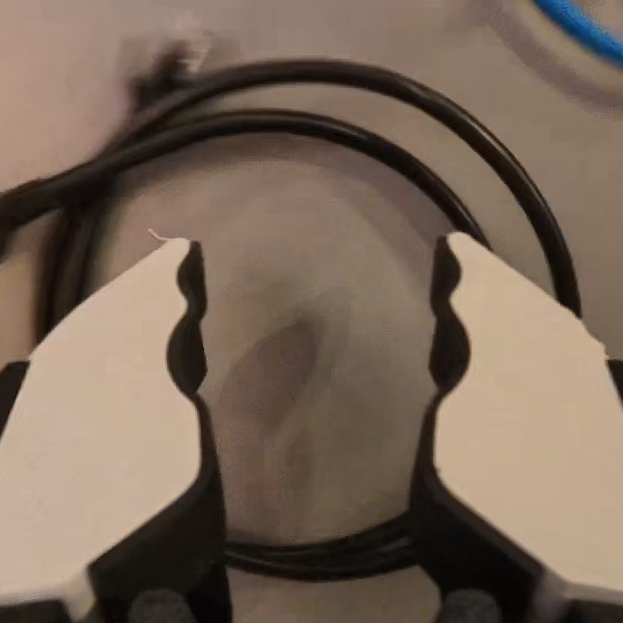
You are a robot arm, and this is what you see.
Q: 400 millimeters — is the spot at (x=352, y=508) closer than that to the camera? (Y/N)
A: Y
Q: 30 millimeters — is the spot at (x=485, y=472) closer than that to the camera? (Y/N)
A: N
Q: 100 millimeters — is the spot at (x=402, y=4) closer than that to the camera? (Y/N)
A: N
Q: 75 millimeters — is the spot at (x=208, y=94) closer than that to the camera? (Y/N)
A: N
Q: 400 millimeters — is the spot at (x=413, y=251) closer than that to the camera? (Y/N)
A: Y
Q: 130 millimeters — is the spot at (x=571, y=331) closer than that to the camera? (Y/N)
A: Y
